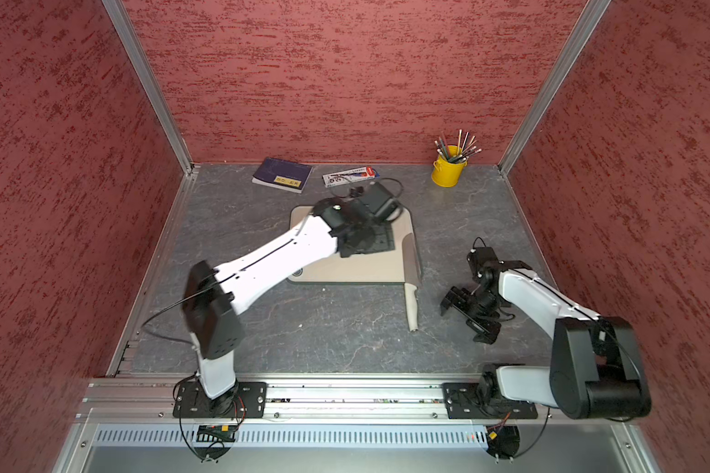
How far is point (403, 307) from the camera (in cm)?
89.7
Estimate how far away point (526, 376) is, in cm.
57.6
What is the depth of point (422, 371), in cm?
79.8
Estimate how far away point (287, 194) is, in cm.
116.7
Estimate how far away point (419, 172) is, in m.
1.22
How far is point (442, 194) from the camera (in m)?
1.16
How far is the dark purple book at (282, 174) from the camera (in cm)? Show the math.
Actual size ≈ 18.8 cm
Endpoints: (257, 168), (306, 180)
Size in pixels = √((306 - 257)² + (180 - 168)²) = 50 px
Focal length ≈ 330 px
Depth = focal length × actual size / size in pixels = 330 × 18.8 / 50 = 124.1 cm
